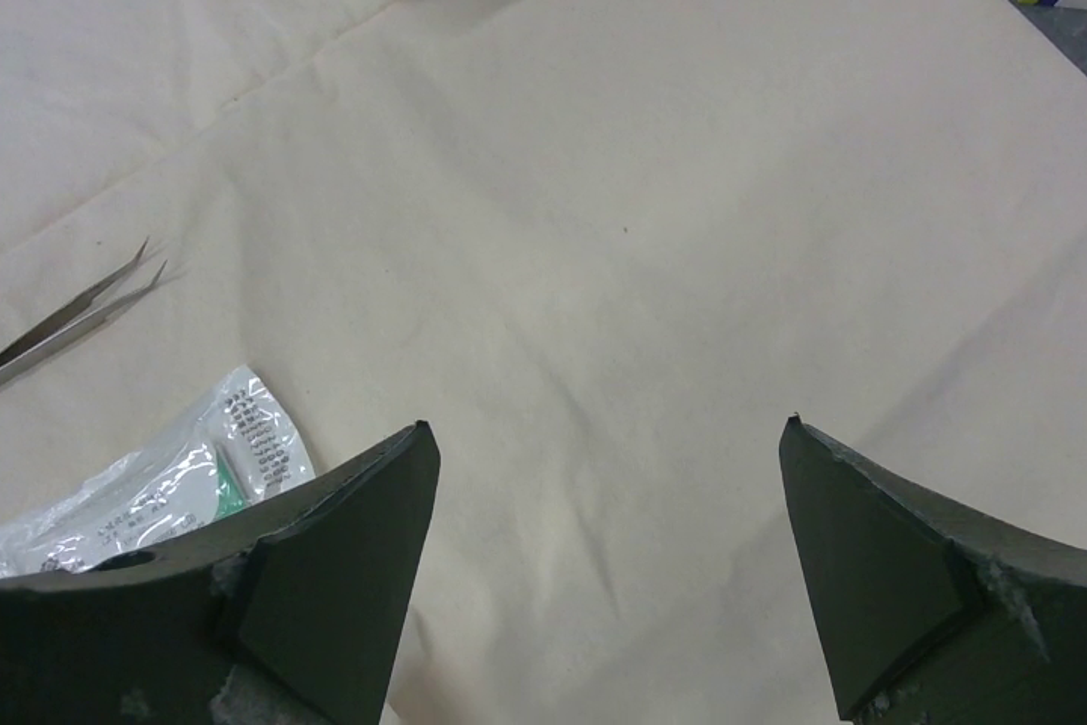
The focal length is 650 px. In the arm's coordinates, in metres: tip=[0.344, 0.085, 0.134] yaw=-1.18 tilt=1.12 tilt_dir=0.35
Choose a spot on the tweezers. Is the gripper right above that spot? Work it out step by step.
Tweezers: pixel (73, 320)
Going straight down, the gripper lands at: (585, 473)
Gap right in the picture ≈ -0.212 m
Gap up in the picture ≈ 0.060 m
Picture right, in the arm's axes = (cos(yaw), sin(yaw)) = (cos(-1.18), sin(-1.18)) = (0.381, -0.925)
Picture up, in the arm's axes = (-sin(yaw), cos(yaw)) = (0.925, 0.381)
Move = gap right × picture right + gap up × picture up = -0.212 × (0.381, -0.925) + 0.060 × (0.925, 0.381) = (-0.025, 0.219) m
Target = tip + move = (0.344, 0.085) + (-0.025, 0.219) = (0.319, 0.304) m
Distance to move = √((-0.025)² + 0.219²) = 0.220 m
Lined up (within 0.02 m)? 0.220 ≥ 0.02, so no
